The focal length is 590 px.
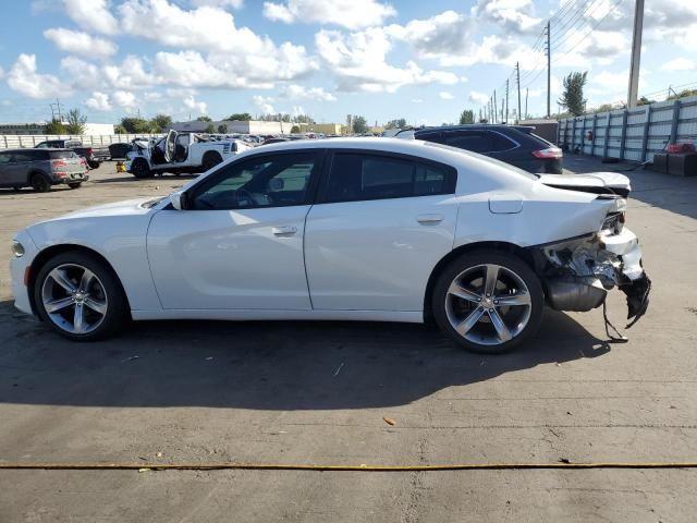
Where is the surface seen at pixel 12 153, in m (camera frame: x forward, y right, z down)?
(21.28, -12.07, -3.89)

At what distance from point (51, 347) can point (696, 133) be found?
20.4 metres

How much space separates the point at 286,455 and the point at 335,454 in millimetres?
260

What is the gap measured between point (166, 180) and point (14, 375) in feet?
74.7

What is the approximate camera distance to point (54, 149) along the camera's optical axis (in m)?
21.6

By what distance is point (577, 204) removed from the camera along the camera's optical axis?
4.17m

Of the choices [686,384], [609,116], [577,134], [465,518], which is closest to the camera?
[465,518]

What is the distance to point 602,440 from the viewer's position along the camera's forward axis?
3.16 metres

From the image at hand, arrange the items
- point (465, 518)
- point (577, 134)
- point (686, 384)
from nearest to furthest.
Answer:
point (465, 518), point (686, 384), point (577, 134)

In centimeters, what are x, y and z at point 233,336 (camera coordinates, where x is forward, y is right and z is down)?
(496, -96, 62)

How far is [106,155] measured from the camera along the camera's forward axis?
1822 inches

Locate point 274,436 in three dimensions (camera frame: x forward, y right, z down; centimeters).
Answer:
(335, -42, 99)

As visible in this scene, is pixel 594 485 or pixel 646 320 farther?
pixel 646 320

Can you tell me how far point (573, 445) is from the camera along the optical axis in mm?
3135

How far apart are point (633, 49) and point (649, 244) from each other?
2809cm

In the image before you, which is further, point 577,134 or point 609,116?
point 577,134

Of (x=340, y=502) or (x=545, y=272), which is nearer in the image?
(x=340, y=502)

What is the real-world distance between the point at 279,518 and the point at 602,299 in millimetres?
2789

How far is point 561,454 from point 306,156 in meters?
2.78

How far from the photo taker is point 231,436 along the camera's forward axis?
337 cm

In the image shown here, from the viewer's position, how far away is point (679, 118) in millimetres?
20469

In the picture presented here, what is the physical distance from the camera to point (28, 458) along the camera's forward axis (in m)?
3.21

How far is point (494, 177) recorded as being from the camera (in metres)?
4.34
